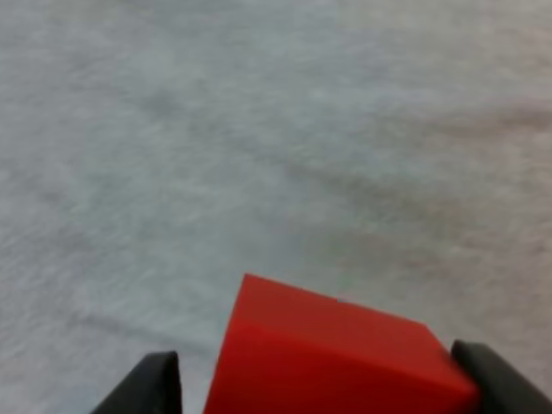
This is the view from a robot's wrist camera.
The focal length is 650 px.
the spot at <500, 4> observed depth	34.3 cm
the spot at <216, 25> camera depth	34.9 cm
camera depth of the spot at <485, 412>	10.0 cm
